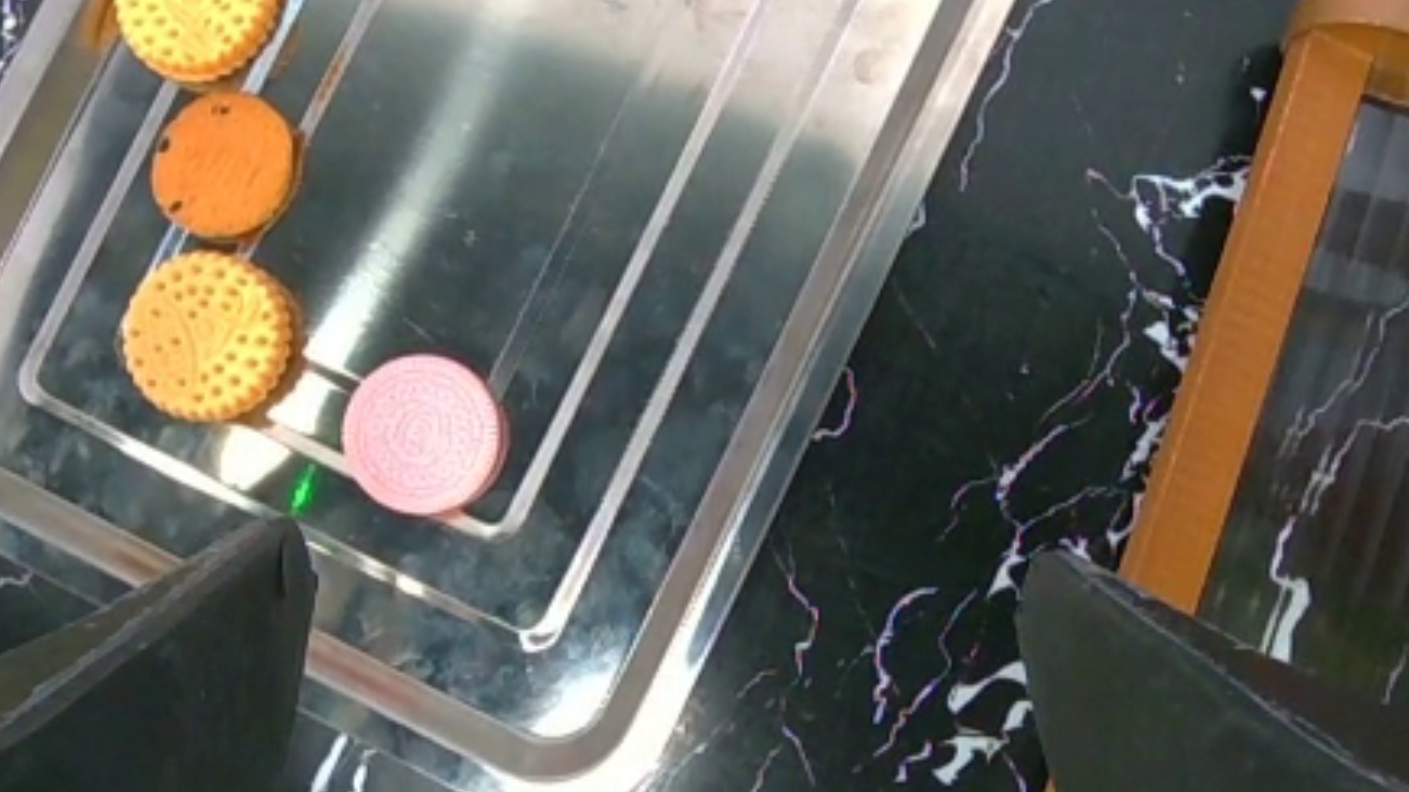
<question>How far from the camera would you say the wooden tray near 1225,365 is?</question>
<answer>33.2 centimeters</answer>
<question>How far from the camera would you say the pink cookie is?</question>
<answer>35.7 centimeters</answer>
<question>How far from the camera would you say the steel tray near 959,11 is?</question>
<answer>36.5 centimeters</answer>
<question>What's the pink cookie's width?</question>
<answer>4.7 centimeters</answer>
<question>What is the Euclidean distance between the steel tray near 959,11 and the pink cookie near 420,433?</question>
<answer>19.5 centimeters</answer>
